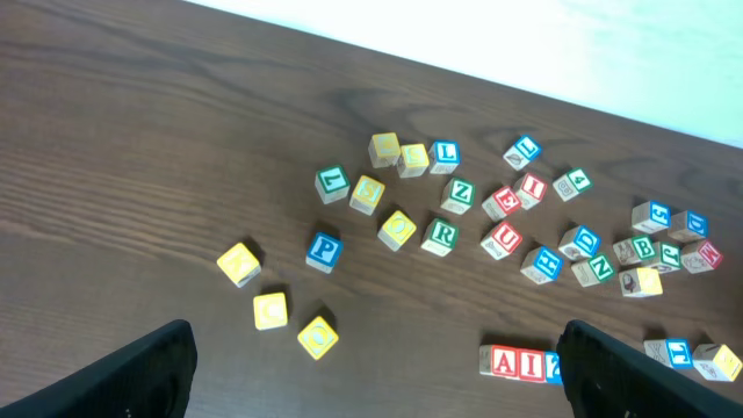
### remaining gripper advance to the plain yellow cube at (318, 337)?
About 200 millimeters.

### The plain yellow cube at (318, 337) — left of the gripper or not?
Yep.

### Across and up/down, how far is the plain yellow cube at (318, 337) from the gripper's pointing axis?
53 millimeters to the left, 198 millimeters down.

